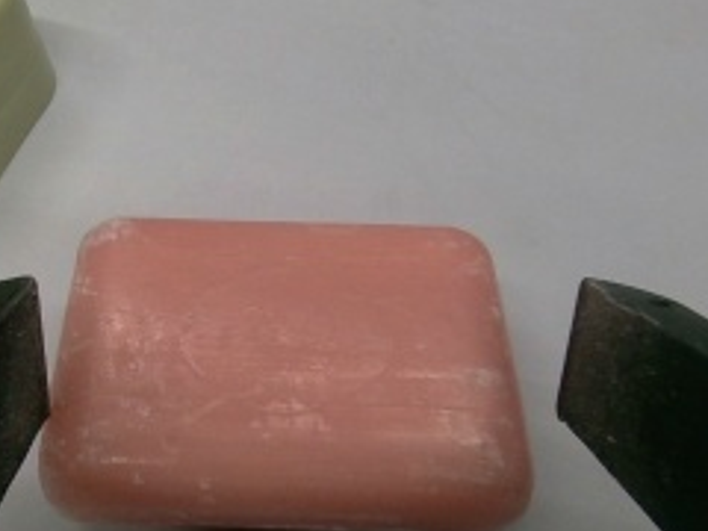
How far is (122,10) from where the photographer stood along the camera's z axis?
7.33 inches

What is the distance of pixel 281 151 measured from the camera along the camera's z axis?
164 millimetres

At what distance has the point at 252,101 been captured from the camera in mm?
172

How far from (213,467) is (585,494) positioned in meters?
0.07

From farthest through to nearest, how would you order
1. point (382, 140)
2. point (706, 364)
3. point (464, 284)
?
point (382, 140) > point (464, 284) > point (706, 364)

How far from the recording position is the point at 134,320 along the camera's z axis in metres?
0.09

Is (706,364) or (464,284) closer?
(706,364)

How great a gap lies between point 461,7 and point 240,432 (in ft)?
0.52

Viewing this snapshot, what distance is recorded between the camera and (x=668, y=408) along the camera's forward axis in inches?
3.24

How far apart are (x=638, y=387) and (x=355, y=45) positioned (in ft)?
0.44

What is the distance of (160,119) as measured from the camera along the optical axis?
165mm

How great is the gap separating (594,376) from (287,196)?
0.281ft

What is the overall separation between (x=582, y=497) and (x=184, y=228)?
0.09 meters

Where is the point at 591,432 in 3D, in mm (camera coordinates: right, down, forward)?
(33, 23, 95)

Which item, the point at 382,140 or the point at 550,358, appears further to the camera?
the point at 382,140

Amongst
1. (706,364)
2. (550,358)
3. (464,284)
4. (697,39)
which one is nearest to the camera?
(706,364)

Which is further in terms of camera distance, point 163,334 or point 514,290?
point 514,290

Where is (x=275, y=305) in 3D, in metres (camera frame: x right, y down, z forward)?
(-0.011, 0.006, 0.091)

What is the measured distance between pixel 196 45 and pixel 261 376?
0.13m

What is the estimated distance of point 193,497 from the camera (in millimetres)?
91

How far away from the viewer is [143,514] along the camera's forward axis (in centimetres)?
9.1

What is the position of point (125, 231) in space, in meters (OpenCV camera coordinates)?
(-0.035, -0.005, 0.094)

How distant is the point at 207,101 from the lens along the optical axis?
6.70 inches
